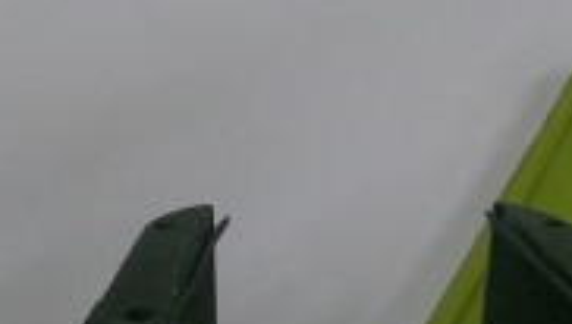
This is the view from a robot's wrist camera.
Prompt: Figure out the depth difference between pixel (539, 92) and the closer pixel (325, 190)
Report lengths in inches. Round it. Format: JSON
Response: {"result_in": 1}

Prompt: Figure out the depth difference between pixel (290, 95) and the closer pixel (29, 312)
Report lengths in inches. Round it. Format: JSON
Response: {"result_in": 2}

Prompt: So how far is pixel (425, 133) from pixel (73, 275), in inches? Round it. Format: JSON
Response: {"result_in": 4}

Prompt: Depth to pixel (425, 133), please. Report lengths in inches. Round it. Format: JSON
Response: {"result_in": 7}

